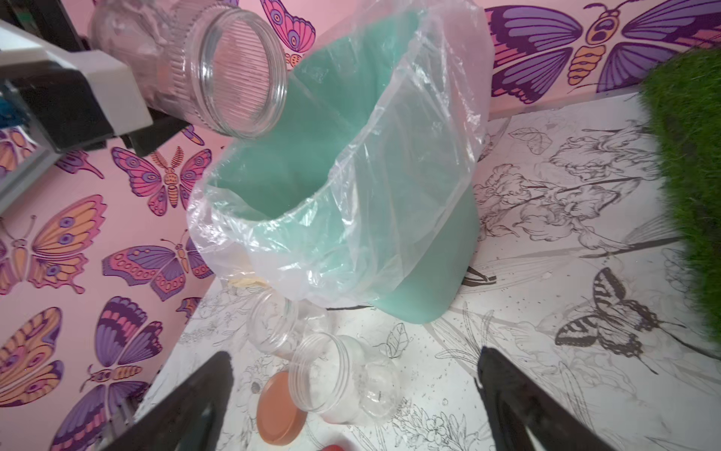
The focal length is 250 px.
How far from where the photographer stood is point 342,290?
0.593ft

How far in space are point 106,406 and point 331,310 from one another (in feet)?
2.040

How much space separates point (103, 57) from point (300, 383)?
10.34 inches

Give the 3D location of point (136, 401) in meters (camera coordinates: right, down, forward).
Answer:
(-0.526, 0.405, 0.612)

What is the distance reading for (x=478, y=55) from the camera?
16.3cm

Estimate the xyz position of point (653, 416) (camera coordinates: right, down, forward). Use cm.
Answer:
(23.7, 14.4, 20.0)

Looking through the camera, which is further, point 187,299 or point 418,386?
point 187,299

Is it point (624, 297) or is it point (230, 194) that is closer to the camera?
point (230, 194)

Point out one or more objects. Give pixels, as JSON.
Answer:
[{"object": "clear ribbed jar", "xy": [219, 75]}]

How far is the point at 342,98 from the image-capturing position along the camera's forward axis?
0.311 m

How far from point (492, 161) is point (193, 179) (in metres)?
0.730

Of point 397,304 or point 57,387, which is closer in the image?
point 397,304

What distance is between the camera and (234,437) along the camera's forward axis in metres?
0.395

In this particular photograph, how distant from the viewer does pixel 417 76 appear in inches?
6.01

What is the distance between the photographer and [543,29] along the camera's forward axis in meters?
0.356

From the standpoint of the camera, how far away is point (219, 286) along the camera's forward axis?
645 millimetres

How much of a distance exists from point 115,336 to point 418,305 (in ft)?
2.379

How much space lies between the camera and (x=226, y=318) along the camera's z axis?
22.11 inches
